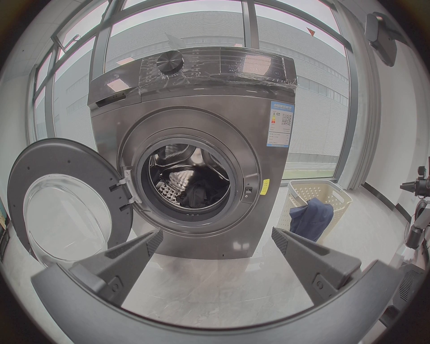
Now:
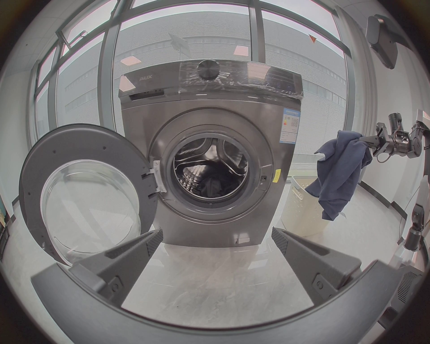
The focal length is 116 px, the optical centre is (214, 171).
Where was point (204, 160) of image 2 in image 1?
[190, 165]
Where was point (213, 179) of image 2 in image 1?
[198, 187]
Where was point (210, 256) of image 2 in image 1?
[196, 268]
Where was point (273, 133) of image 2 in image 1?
[258, 134]
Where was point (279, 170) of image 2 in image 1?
[267, 180]
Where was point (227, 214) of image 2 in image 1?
[210, 228]
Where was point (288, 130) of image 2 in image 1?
[278, 130]
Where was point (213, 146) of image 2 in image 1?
[198, 150]
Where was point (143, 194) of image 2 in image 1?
[114, 207]
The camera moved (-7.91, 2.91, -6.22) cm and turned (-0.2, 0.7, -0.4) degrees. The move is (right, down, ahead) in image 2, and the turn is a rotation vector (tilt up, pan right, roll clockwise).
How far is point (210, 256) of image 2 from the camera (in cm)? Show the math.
Match in image 1: (196, 268)
Lens distortion: too large to triangulate
Estimated depth ≈ 54.5 cm
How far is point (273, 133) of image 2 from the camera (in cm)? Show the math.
Match in image 1: (258, 134)
Lens distortion: too large to triangulate
Estimated depth ≈ 32.5 cm
